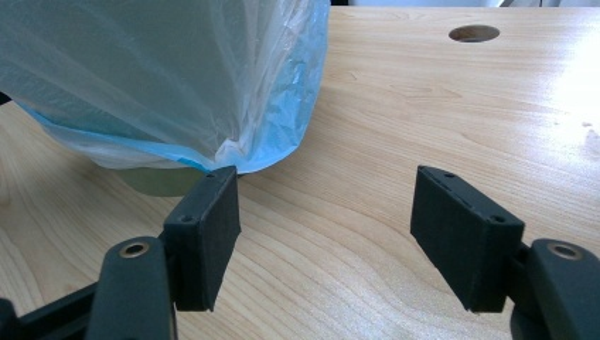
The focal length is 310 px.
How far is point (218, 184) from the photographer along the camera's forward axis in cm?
8.9

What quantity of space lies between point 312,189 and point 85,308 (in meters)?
0.156

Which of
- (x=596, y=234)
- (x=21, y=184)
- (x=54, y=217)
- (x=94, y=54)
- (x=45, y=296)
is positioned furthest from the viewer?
(x=21, y=184)

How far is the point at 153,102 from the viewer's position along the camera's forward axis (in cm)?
14.2

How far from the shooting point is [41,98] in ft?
0.475

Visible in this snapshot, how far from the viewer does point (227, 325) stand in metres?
0.150

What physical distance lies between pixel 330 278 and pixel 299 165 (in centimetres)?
9.4

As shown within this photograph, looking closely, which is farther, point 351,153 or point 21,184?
point 21,184

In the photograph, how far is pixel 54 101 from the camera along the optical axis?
14.6 centimetres

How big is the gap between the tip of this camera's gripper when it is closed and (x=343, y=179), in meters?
0.100

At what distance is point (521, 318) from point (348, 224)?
0.389ft

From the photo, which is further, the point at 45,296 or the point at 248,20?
the point at 45,296

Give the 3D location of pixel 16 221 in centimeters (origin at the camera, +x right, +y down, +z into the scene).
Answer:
(-22.6, 4.2, 24.4)

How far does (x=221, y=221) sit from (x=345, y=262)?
0.098 m

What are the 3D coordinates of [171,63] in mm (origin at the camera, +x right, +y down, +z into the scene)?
(-55, -46, 134)

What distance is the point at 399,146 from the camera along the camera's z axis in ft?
0.733

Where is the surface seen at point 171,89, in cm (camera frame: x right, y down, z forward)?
(-5.8, -3.6, 14.0)

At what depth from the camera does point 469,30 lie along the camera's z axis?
1.154 ft

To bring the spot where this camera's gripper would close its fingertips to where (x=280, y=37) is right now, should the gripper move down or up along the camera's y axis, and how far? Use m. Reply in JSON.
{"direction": "up", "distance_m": 0.072}

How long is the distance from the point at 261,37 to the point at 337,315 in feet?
0.443

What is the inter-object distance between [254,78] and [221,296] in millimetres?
113

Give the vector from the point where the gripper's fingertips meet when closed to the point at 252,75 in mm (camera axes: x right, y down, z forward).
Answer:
(-31, -51, 33)

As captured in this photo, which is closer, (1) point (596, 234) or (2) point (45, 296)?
(1) point (596, 234)

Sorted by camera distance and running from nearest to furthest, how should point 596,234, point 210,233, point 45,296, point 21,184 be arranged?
point 210,233
point 596,234
point 45,296
point 21,184

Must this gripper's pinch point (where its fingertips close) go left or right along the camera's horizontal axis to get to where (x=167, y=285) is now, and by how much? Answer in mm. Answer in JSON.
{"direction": "left", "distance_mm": 33}

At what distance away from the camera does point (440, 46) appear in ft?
1.081

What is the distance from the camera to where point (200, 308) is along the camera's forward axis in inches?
2.85
